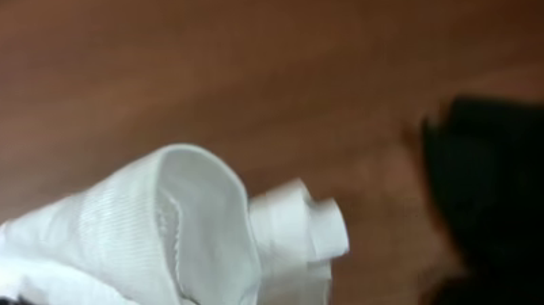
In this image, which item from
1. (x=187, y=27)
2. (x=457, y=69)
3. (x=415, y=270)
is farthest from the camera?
(x=187, y=27)

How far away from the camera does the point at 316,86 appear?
15.94 inches

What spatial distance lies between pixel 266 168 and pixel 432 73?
0.17 metres

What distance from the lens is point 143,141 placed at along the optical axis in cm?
40.9

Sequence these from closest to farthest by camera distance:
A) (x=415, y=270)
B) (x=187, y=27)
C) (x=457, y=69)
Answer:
(x=415, y=270) → (x=457, y=69) → (x=187, y=27)

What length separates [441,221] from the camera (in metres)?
0.36

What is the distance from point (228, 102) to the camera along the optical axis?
410mm

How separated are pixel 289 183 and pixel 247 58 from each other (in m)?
0.13

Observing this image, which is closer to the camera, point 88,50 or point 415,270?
point 415,270

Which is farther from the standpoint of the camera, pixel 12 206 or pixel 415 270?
pixel 12 206

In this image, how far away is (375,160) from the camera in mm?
382

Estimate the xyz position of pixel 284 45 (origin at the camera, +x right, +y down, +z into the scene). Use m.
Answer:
(0.011, -0.099, 0.419)

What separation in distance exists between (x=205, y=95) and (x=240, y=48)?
57mm

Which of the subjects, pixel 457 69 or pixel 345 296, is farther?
pixel 457 69

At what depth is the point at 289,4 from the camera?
0.43m

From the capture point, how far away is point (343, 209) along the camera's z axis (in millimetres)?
374

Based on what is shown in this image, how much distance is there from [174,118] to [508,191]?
0.29m

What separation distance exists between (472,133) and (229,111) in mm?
208

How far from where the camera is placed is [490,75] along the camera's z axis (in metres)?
0.39

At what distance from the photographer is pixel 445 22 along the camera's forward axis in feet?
1.34

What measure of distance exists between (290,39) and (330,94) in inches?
2.58

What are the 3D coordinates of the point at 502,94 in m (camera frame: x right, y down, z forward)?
(0.193, -0.048, 0.386)

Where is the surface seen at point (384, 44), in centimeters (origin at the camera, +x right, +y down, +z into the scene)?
(10.0, -9.7, 40.8)
